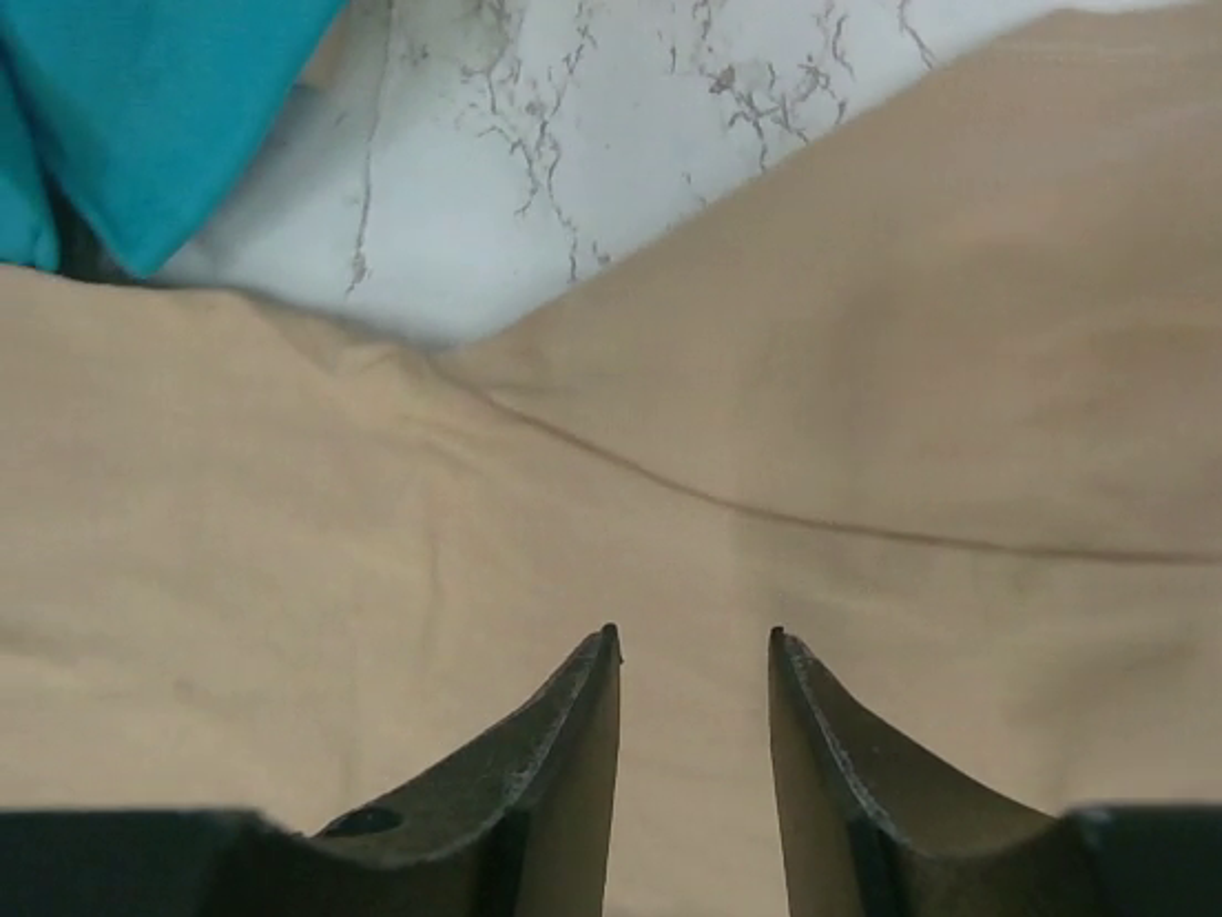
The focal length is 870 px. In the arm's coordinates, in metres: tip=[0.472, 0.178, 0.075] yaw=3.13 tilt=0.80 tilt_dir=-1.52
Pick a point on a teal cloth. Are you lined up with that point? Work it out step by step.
Teal cloth: pixel (140, 105)
Going straight down, the gripper lands at: (712, 604)
Error right in the picture ≈ -0.111 m
Error up in the picture ≈ 0.106 m
Picture right, in the arm's axes = (cos(yaw), sin(yaw)) = (cos(3.13), sin(3.13)) = (-1.000, 0.012)
Picture up, in the arm's axes = (-sin(yaw), cos(yaw)) = (-0.012, -1.000)
Move = error right × picture right + error up × picture up = -0.111 × (-1.000, 0.012) + 0.106 × (-0.012, -1.000) = (0.110, -0.107) m
Goal = tip + move = (0.472, 0.178) + (0.110, -0.107) = (0.582, 0.071) m
Length of the move = √(0.110² + (-0.107)²) = 0.153 m
Lined up (within 0.02 m)? 0.153 ≥ 0.02, so no
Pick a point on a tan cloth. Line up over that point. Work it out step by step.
Tan cloth: pixel (946, 408)
Going straight down, the gripper lands at: (712, 604)
Error right in the picture ≈ 0.055 m
Error up in the picture ≈ 0.046 m
Picture right, in the arm's axes = (cos(yaw), sin(yaw)) = (cos(3.13), sin(3.13)) = (-1.000, 0.012)
Picture up, in the arm's axes = (-sin(yaw), cos(yaw)) = (-0.012, -1.000)
Move = error right × picture right + error up × picture up = 0.055 × (-1.000, 0.012) + 0.046 × (-0.012, -1.000) = (-0.056, -0.045) m
Goal = tip + move = (0.472, 0.178) + (-0.056, -0.045) = (0.416, 0.133) m
Length of the move = √((-0.056)² + (-0.045)²) = 0.072 m
Lined up to begin with (within 0.02 m)? 0.072 ≥ 0.02, so no
